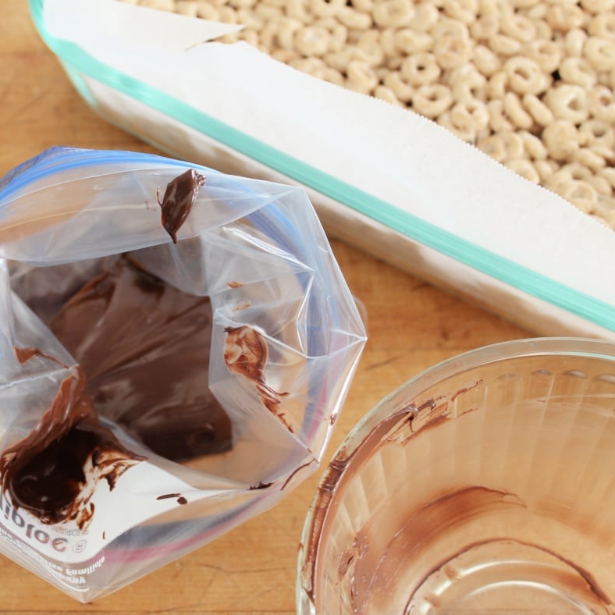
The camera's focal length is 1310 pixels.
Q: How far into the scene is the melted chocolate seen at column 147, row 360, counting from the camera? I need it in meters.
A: That's 0.395 meters.
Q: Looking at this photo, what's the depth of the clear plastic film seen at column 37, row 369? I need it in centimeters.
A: Around 38.0 centimeters.
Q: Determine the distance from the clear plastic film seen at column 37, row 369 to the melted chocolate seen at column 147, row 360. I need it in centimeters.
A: Somewhere around 3.5 centimeters.
